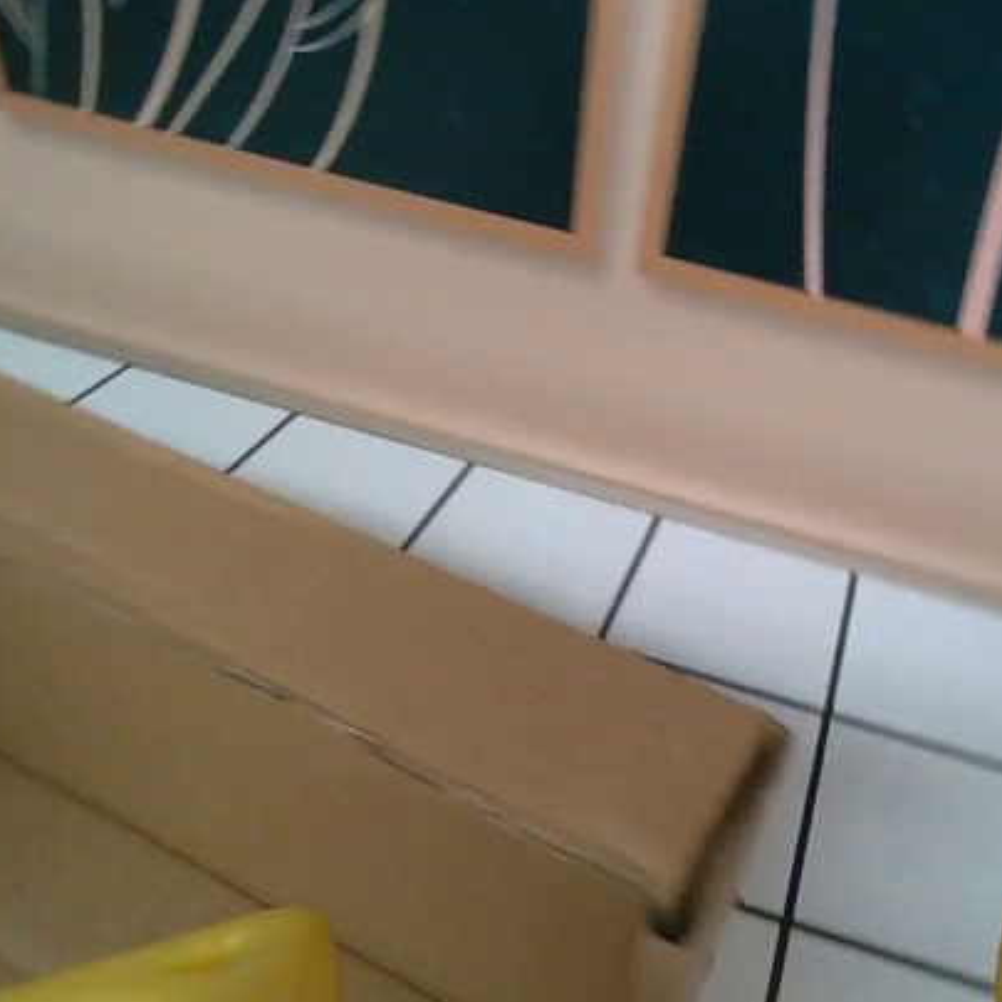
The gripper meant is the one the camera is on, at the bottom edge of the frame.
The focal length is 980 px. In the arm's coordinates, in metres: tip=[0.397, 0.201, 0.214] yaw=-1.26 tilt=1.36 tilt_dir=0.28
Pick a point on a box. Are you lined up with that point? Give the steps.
Box: pixel (347, 711)
Going straight down, the gripper lands: below the picture
Gap right in the picture ≈ -0.048 m
Gap up in the picture ≈ 0.065 m
Picture right, in the arm's axes = (cos(yaw), sin(yaw)) = (cos(-1.26), sin(-1.26)) = (0.306, -0.952)
Picture up, in the arm's axes = (-sin(yaw), cos(yaw)) = (0.952, 0.306)
Move = gap right · picture right + gap up · picture up = -0.048 · (0.306, -0.952) + 0.065 · (0.952, 0.306) = (0.047, 0.066) m
New position = tip + move = (0.397, 0.201) + (0.047, 0.066) = (0.444, 0.267) m
Length of the move = √(0.047² + 0.066²) = 0.081 m
Lined up (within 0.02 m)? 0.081 ≥ 0.02, so no
